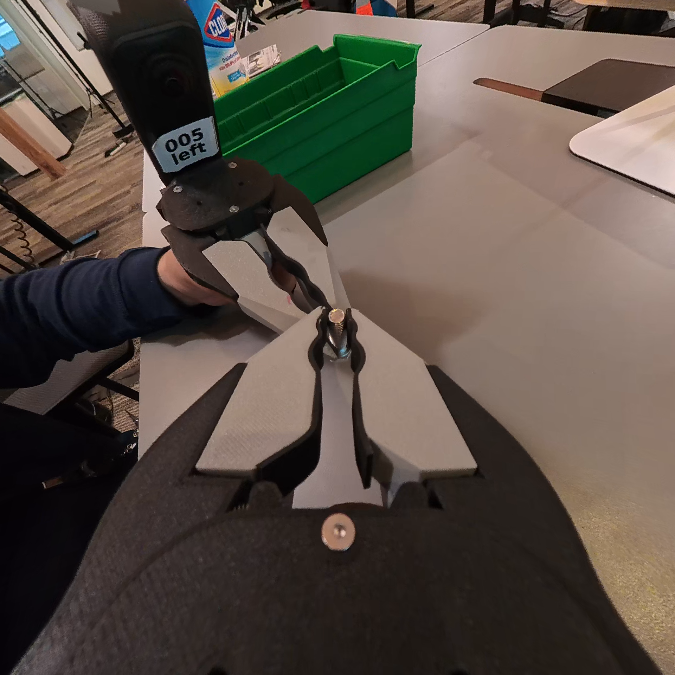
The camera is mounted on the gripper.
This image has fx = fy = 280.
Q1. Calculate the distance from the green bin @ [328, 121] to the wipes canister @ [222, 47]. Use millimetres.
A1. 477

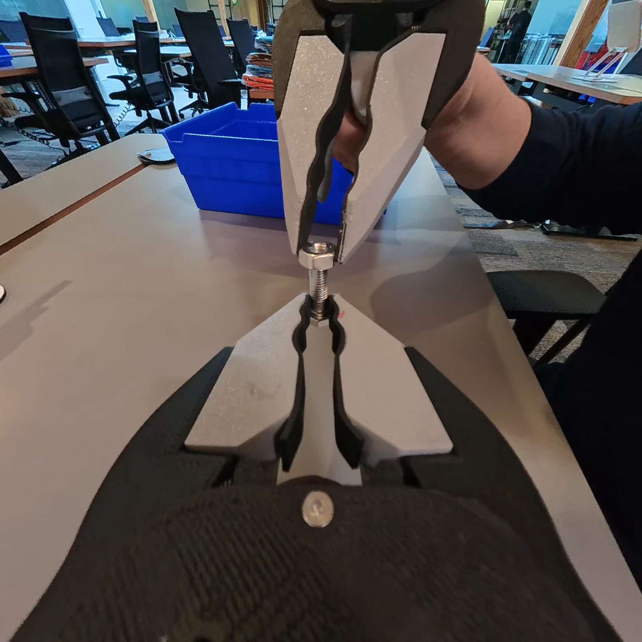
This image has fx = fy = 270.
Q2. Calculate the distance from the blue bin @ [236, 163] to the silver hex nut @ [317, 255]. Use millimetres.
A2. 298

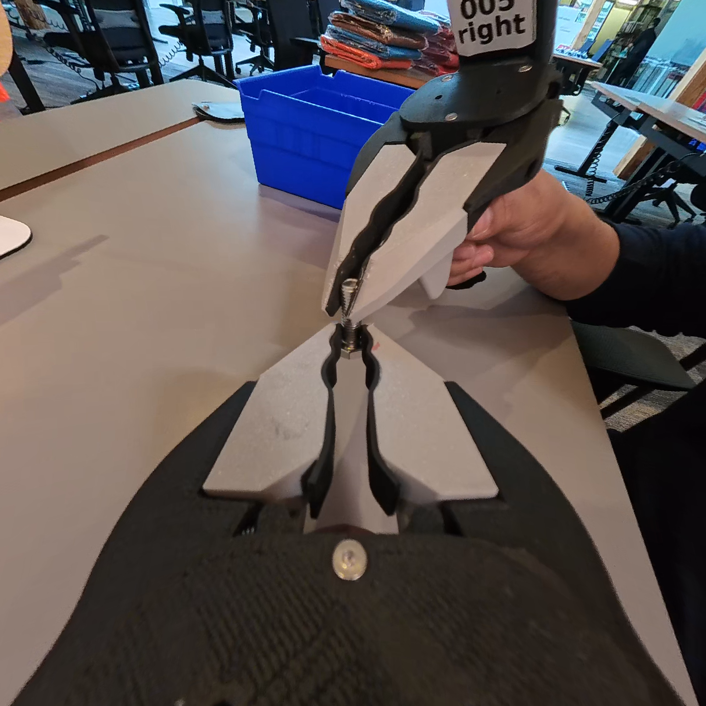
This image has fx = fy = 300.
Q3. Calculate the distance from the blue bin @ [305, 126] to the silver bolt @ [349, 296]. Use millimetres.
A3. 297

